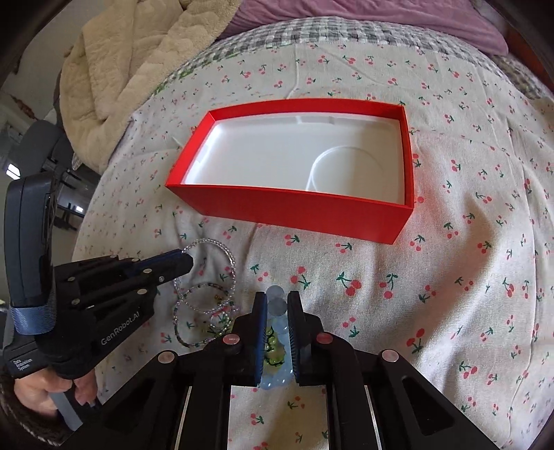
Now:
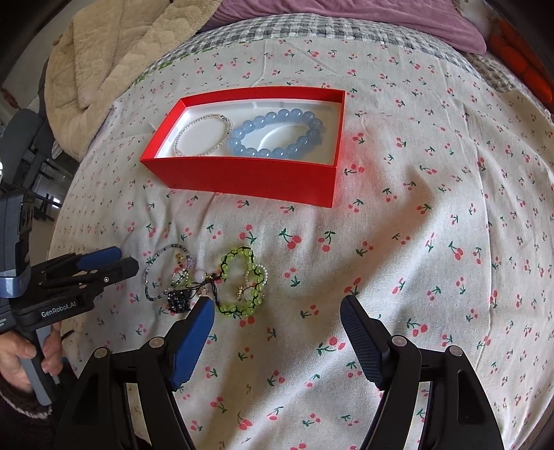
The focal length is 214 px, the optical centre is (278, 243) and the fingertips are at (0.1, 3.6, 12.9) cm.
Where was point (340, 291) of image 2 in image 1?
[403, 344]
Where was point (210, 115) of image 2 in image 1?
[245, 131]
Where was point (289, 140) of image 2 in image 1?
[344, 164]
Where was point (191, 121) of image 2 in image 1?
[223, 137]
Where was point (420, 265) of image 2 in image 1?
[478, 307]
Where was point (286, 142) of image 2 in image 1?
[341, 167]
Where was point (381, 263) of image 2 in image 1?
[445, 313]
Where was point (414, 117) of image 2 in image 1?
[465, 134]
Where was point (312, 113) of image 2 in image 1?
[369, 132]
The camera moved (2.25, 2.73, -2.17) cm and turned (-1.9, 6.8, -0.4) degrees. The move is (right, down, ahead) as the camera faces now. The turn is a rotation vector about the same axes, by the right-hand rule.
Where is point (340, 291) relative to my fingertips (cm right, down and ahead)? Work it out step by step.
Same point in image 1: (403, 344)
Lens distortion: too large to triangulate
Depth by eye ≈ 14.2 cm
Right of the camera ≈ 4.4 cm
Down from the camera ≈ 3.4 cm
Offset = (right, down, depth) − fingertips = (4.4, 3.4, 14.2) − (0.1, 3.6, 12.9) = (4.3, -0.2, 1.3) cm
Between the fingers? maybe
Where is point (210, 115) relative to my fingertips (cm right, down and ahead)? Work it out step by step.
Same point in image 1: (245, 131)
Lens distortion: too large to triangulate
Depth by eye ≈ 18.7 cm
Right of the camera ≈ -7.1 cm
Down from the camera ≈ -13.5 cm
Offset = (right, down, depth) − fingertips = (-7.1, -13.5, 18.7) − (0.1, 3.6, 12.9) = (-7.2, -17.1, 5.8) cm
Between the fingers? no
